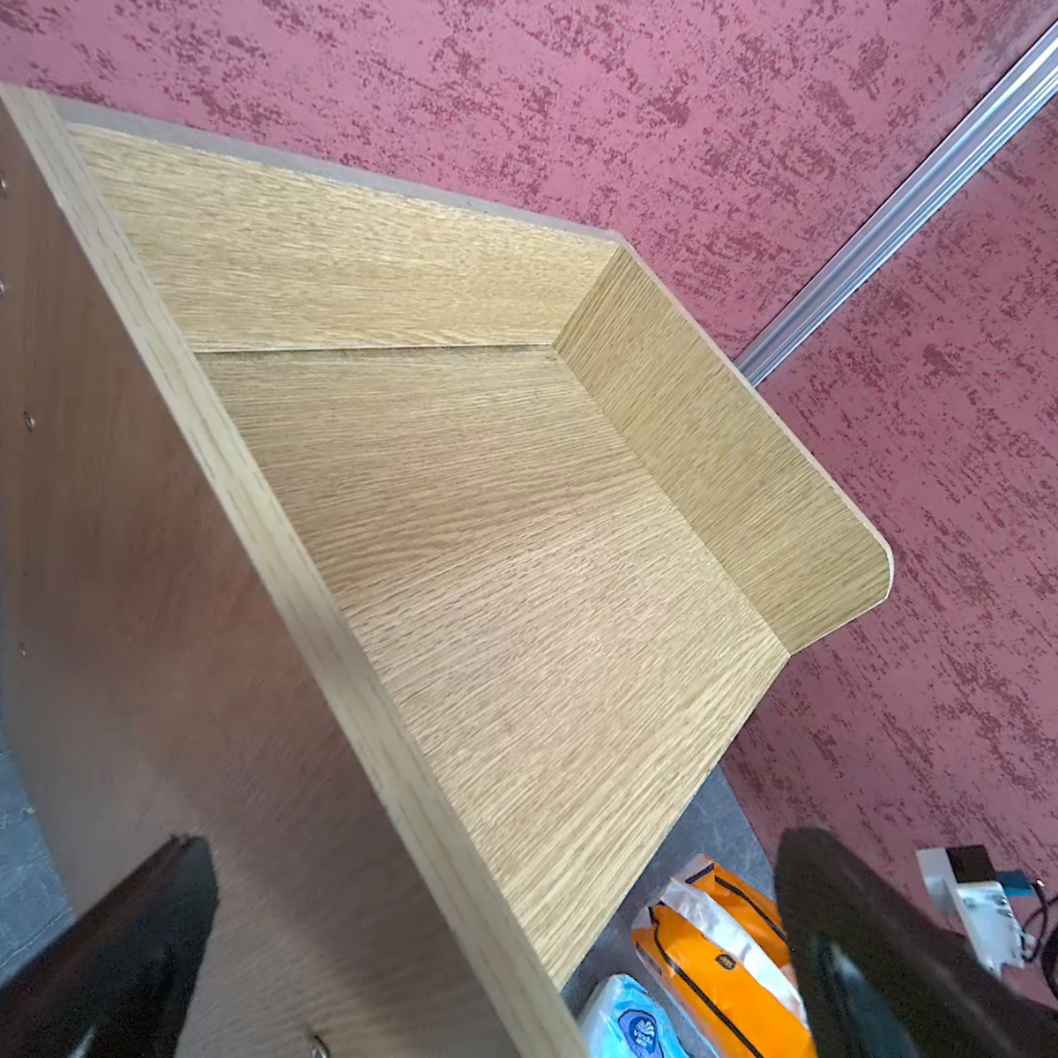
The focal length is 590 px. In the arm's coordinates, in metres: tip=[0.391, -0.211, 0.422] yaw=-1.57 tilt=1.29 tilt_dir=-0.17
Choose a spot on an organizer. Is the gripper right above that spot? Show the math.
Organizer: at (429, 553)
Where the gripper would land: (477, 871)
Offset right in the picture ≈ 0.018 m (measured in the arm's xy plane; from this camera angle, the point appears left of the landing spot)
Offset up in the picture ≈ 0.135 m
Picture right, in the arm's axes = (cos(yaw), sin(yaw)) = (cos(-1.57), sin(-1.57)) = (0.001, -1.000)
Picture up, in the arm's axes = (-sin(yaw), cos(yaw)) = (1.000, 0.001)
Move = offset right * picture right + offset up * picture up = 0.018 * (0.001, -1.000) + 0.135 * (1.000, 0.001) = (0.135, -0.018) m
New position = tip + move = (0.391, -0.211) + (0.135, -0.018) = (0.526, -0.229) m
Length of the move = sqrt(0.135^2 + (-0.018)^2) = 0.136 m
Lined up (within 0.02 m)? 0.136 >= 0.02, so no
